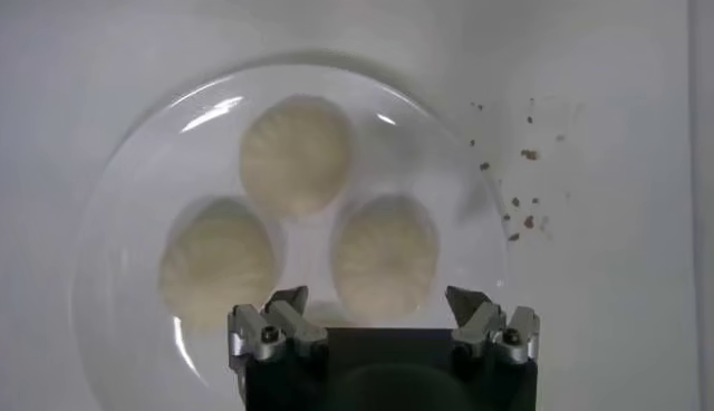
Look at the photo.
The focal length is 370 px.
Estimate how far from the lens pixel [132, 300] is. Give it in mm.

It's about 271 millimetres away.

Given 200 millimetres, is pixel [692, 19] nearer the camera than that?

no

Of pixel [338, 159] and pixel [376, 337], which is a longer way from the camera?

Pixel [338, 159] is further.

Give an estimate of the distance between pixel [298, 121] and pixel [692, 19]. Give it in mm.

Straight line: 345 millimetres.

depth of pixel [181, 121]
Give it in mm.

The camera is 255 millimetres from pixel [181, 121].

